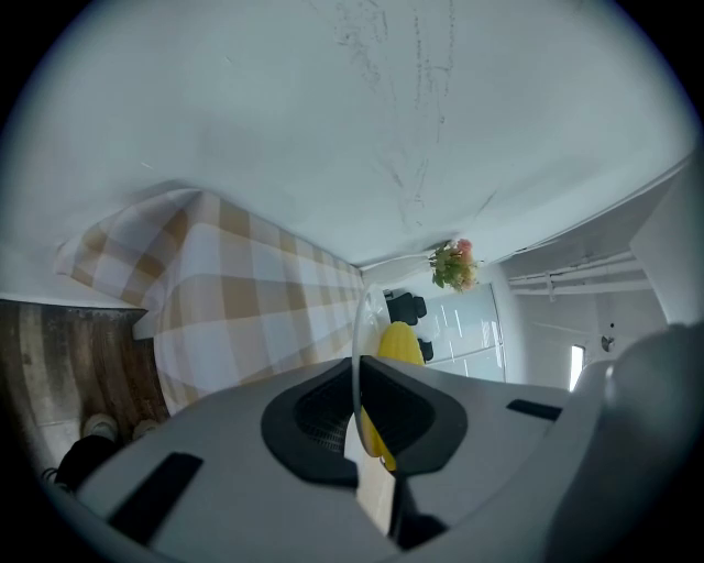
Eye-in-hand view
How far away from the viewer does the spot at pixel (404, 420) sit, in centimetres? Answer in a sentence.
From the lens, the spot at pixel (404, 420) is about 6.6 centimetres away.
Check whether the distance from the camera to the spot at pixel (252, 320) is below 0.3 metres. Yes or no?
Yes
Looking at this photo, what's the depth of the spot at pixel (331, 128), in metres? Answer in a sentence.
Measured from the camera, the spot at pixel (331, 128) is 0.091 metres away.
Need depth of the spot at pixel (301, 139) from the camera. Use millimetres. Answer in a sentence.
The camera sees the spot at pixel (301, 139) at a depth of 94 millimetres.
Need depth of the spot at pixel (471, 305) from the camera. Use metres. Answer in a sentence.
The spot at pixel (471, 305) appears at a camera distance of 2.370 metres.
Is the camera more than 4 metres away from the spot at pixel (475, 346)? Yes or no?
No
